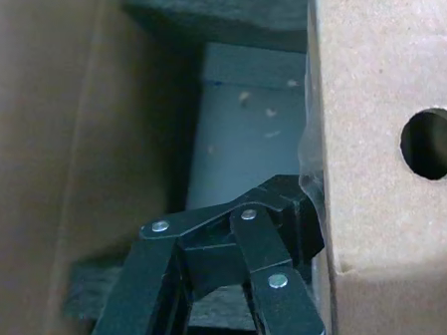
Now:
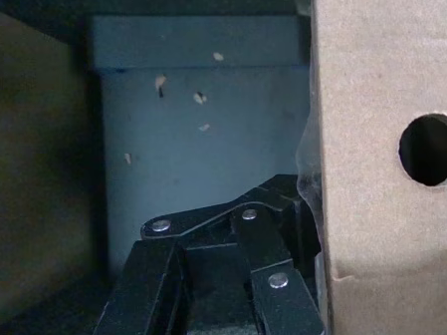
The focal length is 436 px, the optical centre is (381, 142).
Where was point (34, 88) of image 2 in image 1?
[159, 88]
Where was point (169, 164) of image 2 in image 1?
[240, 159]
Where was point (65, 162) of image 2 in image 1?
[167, 145]
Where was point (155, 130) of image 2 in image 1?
[235, 131]
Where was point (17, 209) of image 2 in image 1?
[133, 173]
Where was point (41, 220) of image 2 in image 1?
[145, 185]
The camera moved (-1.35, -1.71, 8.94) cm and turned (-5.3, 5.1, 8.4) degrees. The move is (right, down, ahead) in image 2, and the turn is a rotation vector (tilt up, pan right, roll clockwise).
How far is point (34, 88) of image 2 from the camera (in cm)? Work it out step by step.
Same point in image 1: (159, 88)
Lens distortion: too large to triangulate
Estimated depth ≈ 30.9 cm
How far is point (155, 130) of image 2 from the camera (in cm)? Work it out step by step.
Same point in image 1: (235, 131)
Lens distortion: small
Without the rotation = (235, 131) rotated by (5.3, -5.1, -8.4) degrees = (187, 115)
Shift in x = 187 - 155 = 32 px
Pixels from centre = 187 - 381 = -194 px
Depth = (focal length × move right - pixels from centre × move ahead) / shift = (436 × (-1.35) - (-194) × 8.94) / 32 = (-588.6 - (-1734.36)) / 32 = 1145.76 / 32 = 35.8 cm
